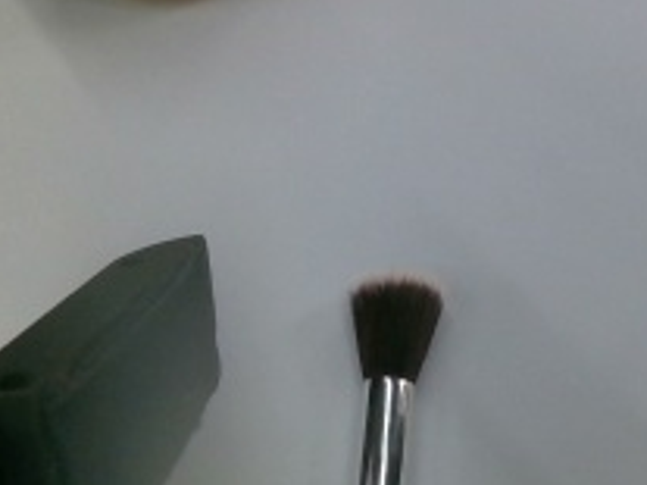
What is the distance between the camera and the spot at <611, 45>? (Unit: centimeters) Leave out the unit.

24

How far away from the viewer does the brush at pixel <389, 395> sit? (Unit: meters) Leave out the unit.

0.18

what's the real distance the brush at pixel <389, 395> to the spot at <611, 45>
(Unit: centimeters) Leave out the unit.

16

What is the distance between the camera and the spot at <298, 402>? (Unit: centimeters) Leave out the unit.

19

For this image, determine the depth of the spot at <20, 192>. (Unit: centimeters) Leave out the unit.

23

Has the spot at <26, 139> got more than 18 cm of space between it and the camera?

yes

